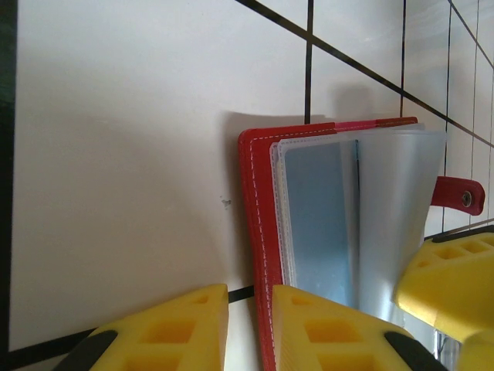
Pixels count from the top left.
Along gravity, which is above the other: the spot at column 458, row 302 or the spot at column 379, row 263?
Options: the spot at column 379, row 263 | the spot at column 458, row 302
the spot at column 458, row 302

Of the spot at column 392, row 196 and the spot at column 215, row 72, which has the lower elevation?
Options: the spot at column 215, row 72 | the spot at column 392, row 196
the spot at column 215, row 72

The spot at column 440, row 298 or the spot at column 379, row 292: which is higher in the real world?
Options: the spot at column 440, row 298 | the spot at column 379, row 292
the spot at column 440, row 298

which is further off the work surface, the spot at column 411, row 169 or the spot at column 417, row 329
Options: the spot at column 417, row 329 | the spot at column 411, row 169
the spot at column 411, row 169

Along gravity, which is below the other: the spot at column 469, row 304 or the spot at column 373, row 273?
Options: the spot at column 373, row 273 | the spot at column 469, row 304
the spot at column 373, row 273

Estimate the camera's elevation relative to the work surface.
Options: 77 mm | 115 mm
77 mm

